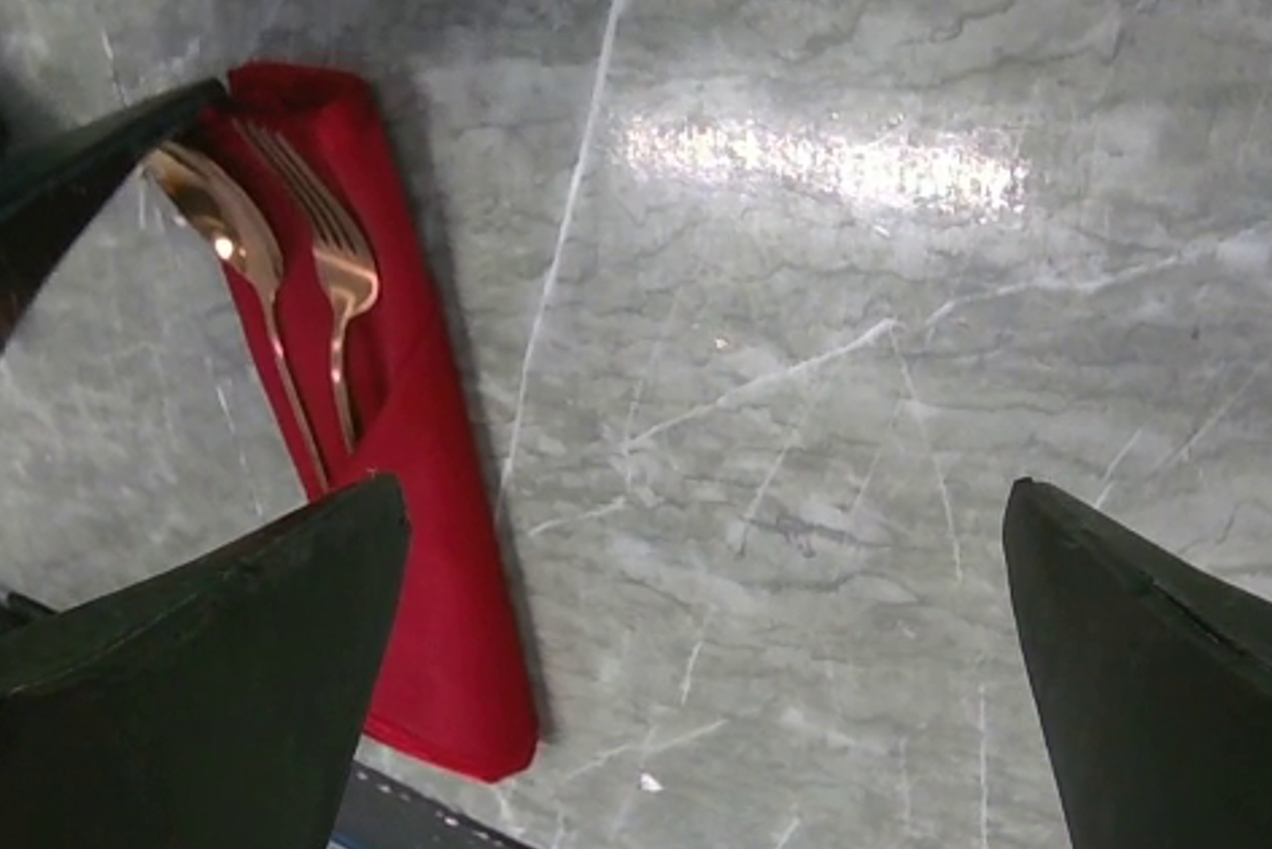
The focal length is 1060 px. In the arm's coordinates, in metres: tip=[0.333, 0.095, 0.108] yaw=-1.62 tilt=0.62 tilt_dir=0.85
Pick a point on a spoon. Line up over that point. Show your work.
Spoon: at (216, 206)
Where the gripper would land: (940, 267)
Error right in the image ≈ -0.203 m
Error up in the image ≈ -0.013 m (measured in the arm's xy plane; from this camera angle, the point appears above the landing spot)
Image right, in the arm's axes = (cos(yaw), sin(yaw)) = (cos(-1.62), sin(-1.62)) = (-0.049, -0.999)
Image up, in the arm's axes = (-sin(yaw), cos(yaw)) = (0.999, -0.049)
Move = error right × image right + error up × image up = -0.203 × (-0.049, -0.999) + (-0.013) × (0.999, -0.049) = (-0.003, 0.203) m
Target = tip + move = (0.333, 0.095) + (-0.003, 0.203) = (0.330, 0.298) m
Distance to move = √((-0.003)² + 0.203²) = 0.203 m
Already lined up (within 0.02 m)? 0.203 ≥ 0.02, so no
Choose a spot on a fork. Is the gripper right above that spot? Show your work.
Fork: at (343, 252)
Where the gripper would land: (940, 267)
Error right in the image ≈ -0.160 m
Error up in the image ≈ -0.021 m
Image right, in the arm's axes = (cos(yaw), sin(yaw)) = (cos(-1.62), sin(-1.62)) = (-0.049, -0.999)
Image up, in the arm's axes = (-sin(yaw), cos(yaw)) = (0.999, -0.049)
Move = error right × image right + error up × image up = -0.160 × (-0.049, -0.999) + (-0.021) × (0.999, -0.049) = (-0.013, 0.161) m
Target = tip + move = (0.333, 0.095) + (-0.013, 0.161) = (0.320, 0.256) m
Distance to move = √((-0.013)² + 0.161²) = 0.162 m
Lined up (within 0.02 m)? 0.162 ≥ 0.02, so no
